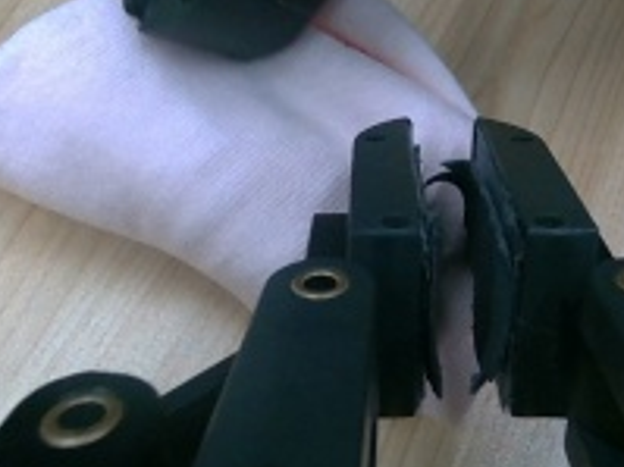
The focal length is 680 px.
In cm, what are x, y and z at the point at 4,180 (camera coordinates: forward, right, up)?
(11.0, -4.6, 0.8)

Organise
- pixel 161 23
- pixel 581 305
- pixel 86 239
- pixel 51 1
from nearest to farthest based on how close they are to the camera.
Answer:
1. pixel 581 305
2. pixel 161 23
3. pixel 86 239
4. pixel 51 1

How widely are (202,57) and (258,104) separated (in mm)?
12

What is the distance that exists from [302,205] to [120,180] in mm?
27

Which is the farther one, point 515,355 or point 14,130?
point 14,130

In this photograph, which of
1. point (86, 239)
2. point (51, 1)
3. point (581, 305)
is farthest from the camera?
point (51, 1)

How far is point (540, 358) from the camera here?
0.070 metres

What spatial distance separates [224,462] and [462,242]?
0.051 m

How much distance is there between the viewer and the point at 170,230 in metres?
0.102

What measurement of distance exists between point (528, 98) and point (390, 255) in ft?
0.277

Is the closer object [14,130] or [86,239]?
[14,130]

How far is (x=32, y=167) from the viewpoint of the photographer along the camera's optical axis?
0.105 m

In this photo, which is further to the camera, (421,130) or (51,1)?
(51,1)

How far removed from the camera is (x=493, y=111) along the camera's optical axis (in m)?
0.136

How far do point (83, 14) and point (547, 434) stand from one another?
0.097 meters

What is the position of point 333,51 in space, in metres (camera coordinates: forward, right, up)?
(0.109, 0.004, 0.030)

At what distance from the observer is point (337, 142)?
104 mm

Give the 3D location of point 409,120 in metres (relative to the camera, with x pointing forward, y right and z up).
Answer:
(0.095, 0.014, 0.016)

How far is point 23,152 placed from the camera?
10.5cm

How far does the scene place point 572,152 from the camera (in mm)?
130

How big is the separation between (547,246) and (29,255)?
9.8 cm

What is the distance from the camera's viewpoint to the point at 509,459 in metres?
0.105

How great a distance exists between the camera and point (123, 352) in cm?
11.9
